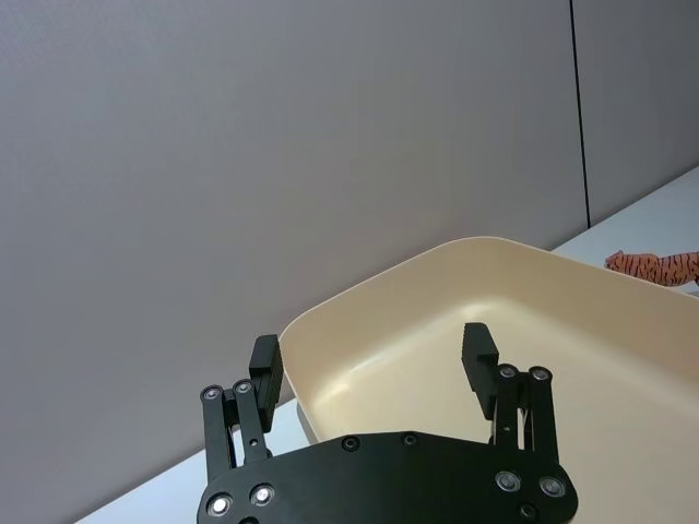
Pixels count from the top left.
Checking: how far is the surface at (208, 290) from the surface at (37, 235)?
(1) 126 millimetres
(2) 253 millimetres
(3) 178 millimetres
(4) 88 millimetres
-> (1)
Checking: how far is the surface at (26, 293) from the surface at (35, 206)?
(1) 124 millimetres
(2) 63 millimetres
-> (2)
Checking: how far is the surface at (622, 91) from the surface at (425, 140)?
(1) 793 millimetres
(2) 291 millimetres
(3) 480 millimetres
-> (2)
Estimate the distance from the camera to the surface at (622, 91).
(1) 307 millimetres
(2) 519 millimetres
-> (2)
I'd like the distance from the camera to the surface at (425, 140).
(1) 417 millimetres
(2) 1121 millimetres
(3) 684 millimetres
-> (1)
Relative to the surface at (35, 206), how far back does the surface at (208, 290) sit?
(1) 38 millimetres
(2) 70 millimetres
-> (2)
